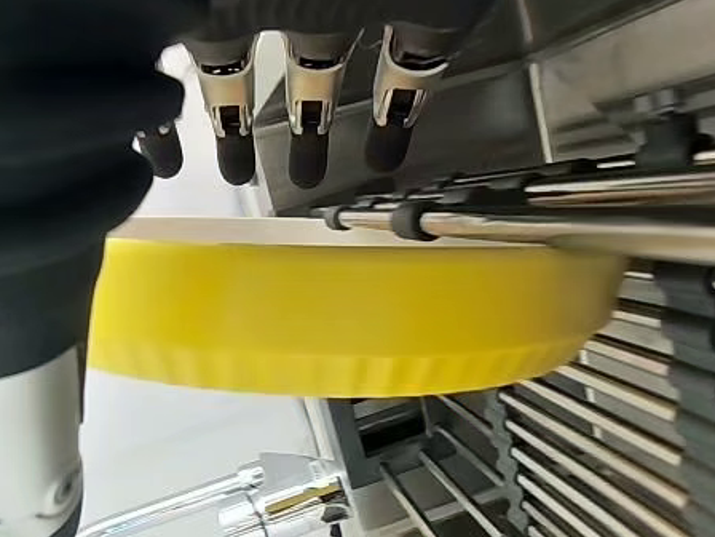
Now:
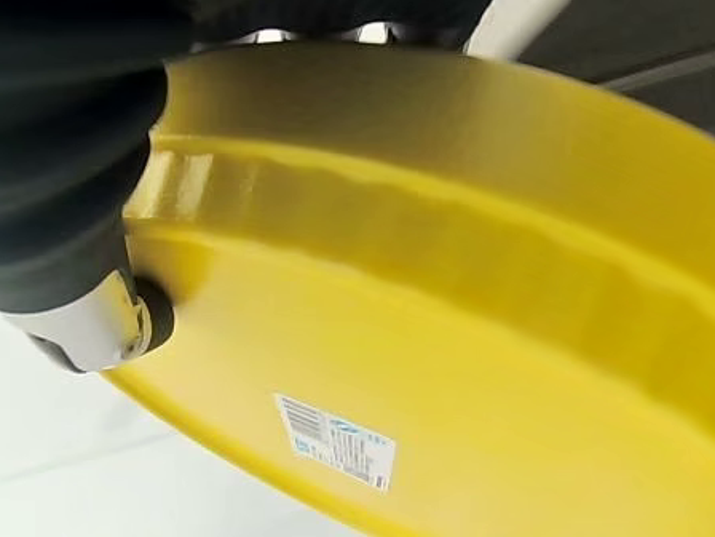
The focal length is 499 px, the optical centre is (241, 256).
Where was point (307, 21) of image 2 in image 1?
on the gripper
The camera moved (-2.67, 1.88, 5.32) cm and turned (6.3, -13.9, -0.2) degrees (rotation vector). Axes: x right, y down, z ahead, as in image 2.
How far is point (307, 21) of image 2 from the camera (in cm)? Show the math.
In image 1: it moves with the camera, so can't triangulate
Estimated depth ≈ 7.9 cm
